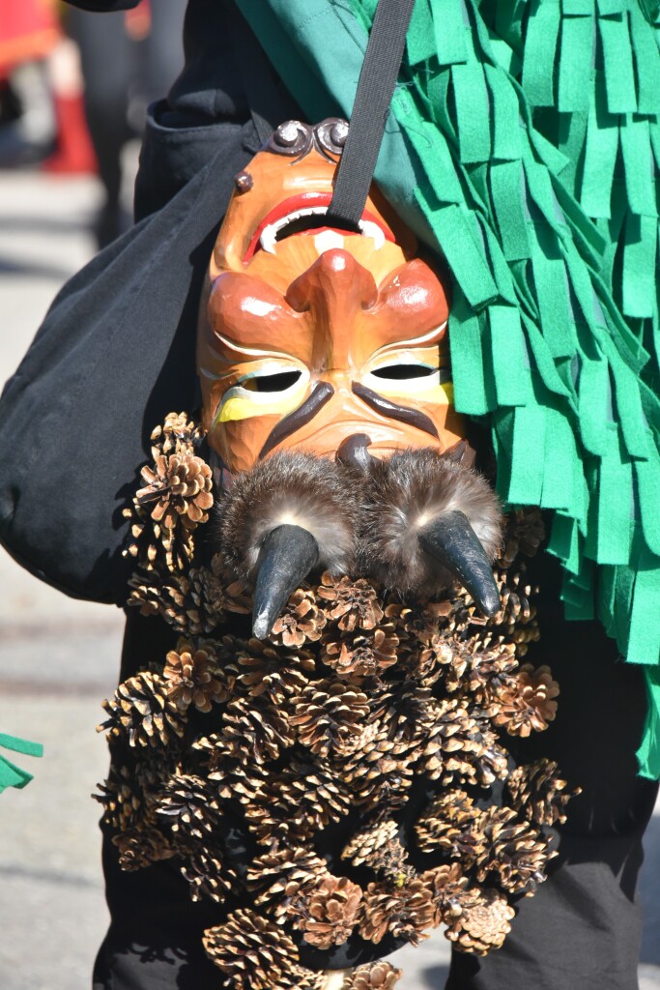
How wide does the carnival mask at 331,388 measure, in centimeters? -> I'd put it at 17.3 cm.
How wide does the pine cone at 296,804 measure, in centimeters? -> I'd put it at 5.3 cm.
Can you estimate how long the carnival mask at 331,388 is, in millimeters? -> Estimated 324 mm.
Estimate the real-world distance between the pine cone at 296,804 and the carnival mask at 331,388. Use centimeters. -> Estimated: 30.7 cm.
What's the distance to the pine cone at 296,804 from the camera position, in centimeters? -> That's 154.2 cm.
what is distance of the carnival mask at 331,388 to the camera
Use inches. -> It's roughly 58.1 in from the lens.
